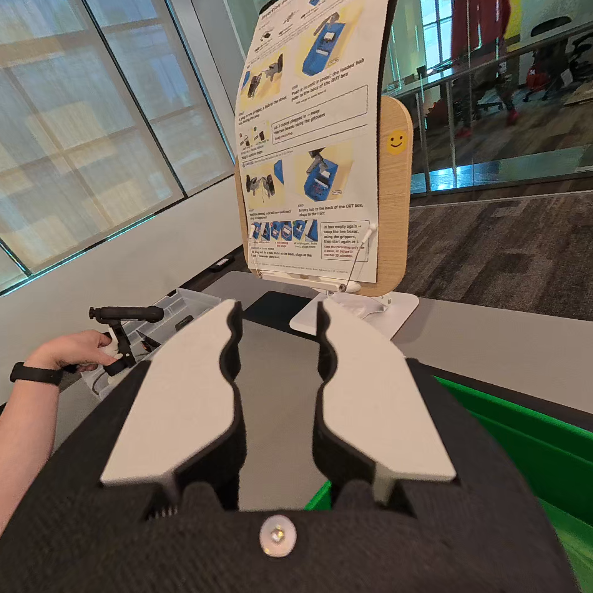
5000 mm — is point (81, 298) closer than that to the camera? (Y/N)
Y
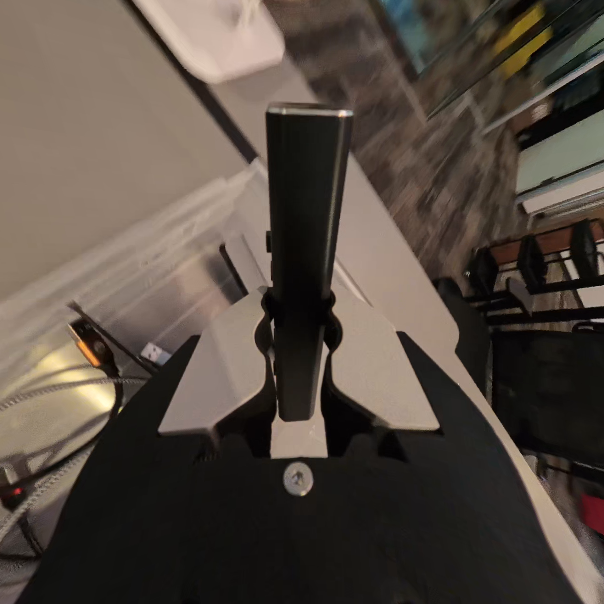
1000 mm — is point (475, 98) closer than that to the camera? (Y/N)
N
